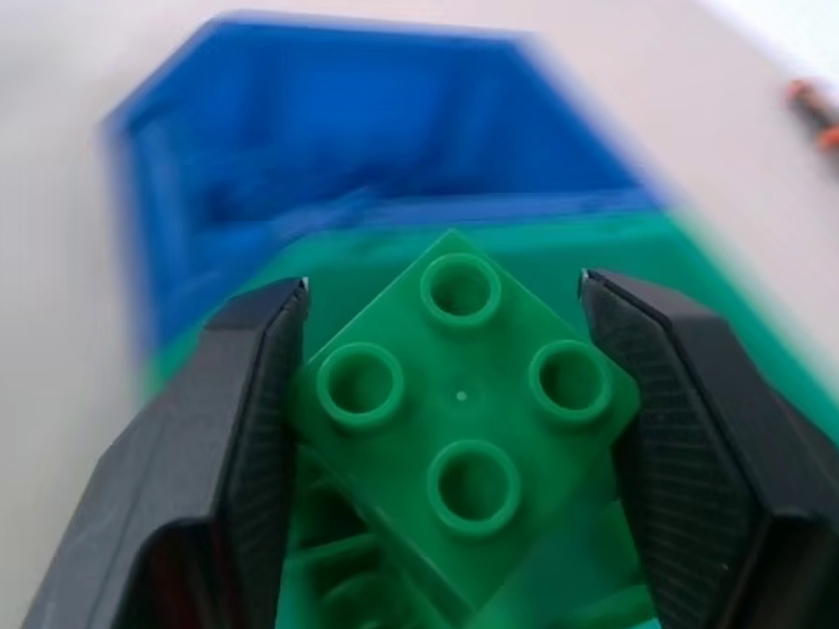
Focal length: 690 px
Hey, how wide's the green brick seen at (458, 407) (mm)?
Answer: That'd be about 32 millimeters.
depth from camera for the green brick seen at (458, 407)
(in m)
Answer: The depth is 0.077 meters.
